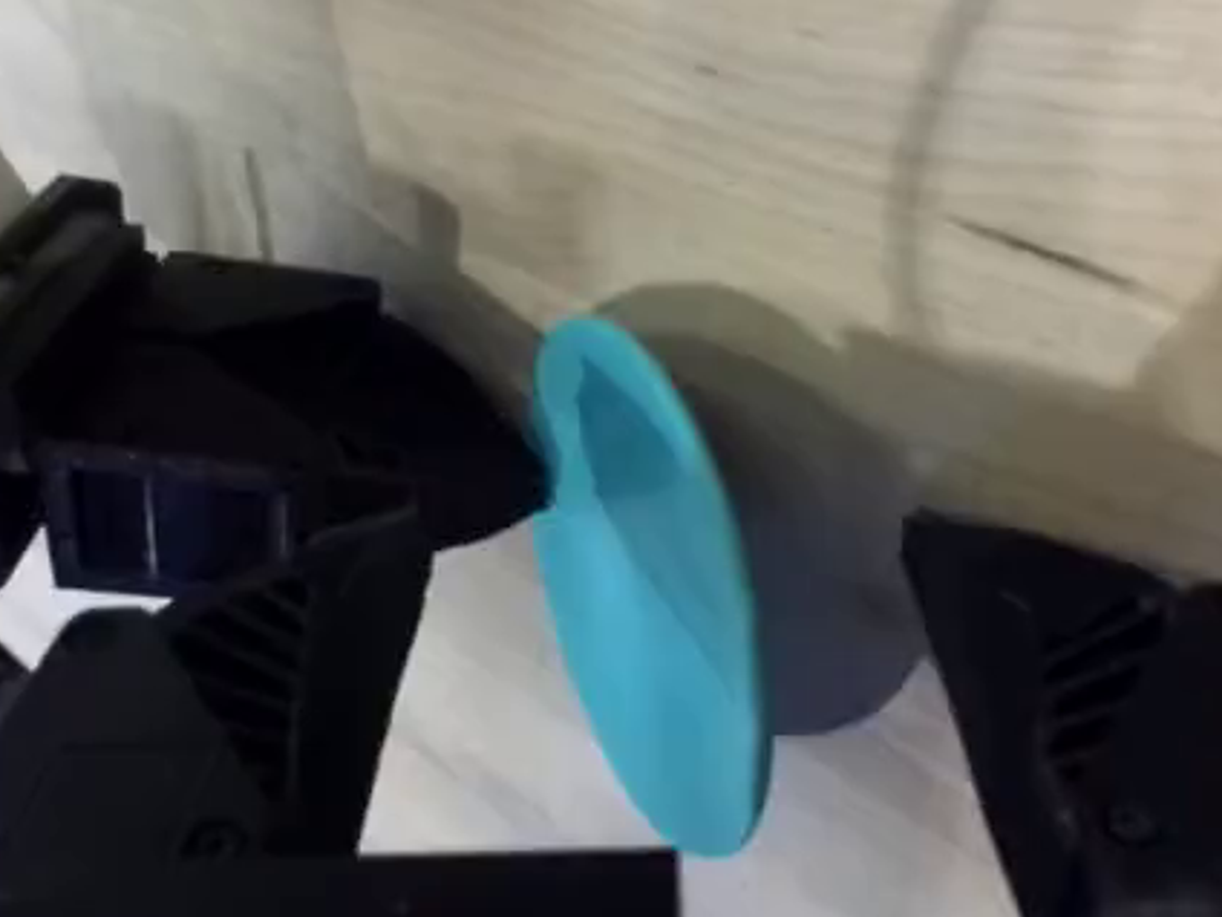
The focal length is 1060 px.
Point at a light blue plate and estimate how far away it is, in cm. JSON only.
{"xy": [632, 529], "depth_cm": 24.0}
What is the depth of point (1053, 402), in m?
0.182
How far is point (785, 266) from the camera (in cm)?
20.3
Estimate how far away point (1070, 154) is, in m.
0.164
